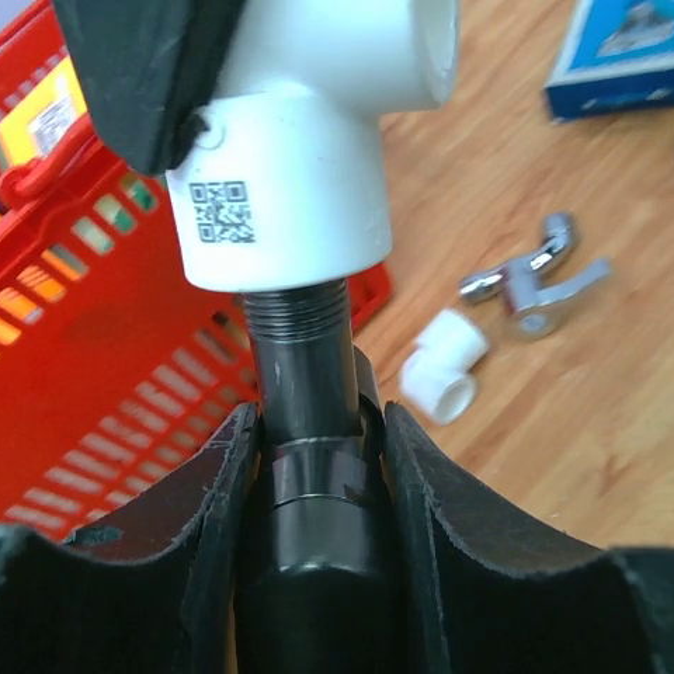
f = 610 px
Which piece, right or left, would the small white fitting at x=438, y=386 land in if the picture were sliced top to bottom at a point between the small white fitting at x=438, y=386 and the white plastic elbow fitting at x=336, y=62?
Answer: Right.
Moving the center of a region of interest from the white plastic elbow fitting at x=336, y=62 over to the small white fitting at x=438, y=386, is the horizontal move to the right or left?
Answer: Right.
Does dragging the blue box at x=646, y=49 leftward take it away from the middle of the image?
Answer: No.
A shout from the camera bounces off each object. Which of the white plastic elbow fitting at x=336, y=62 or the small white fitting at x=438, y=386 sends its echo back slower?
Answer: The small white fitting.
Does the blue box at x=646, y=49 appear somewhere other than left of the photo's centre?
Answer: Yes.
Suppose a depth sensor read the white plastic elbow fitting at x=336, y=62 as exactly as far away as the small white fitting at x=438, y=386, and the reading for the small white fitting at x=438, y=386 was accurate. Was the reading for the white plastic elbow fitting at x=336, y=62 too low or too high?
Answer: Too high.
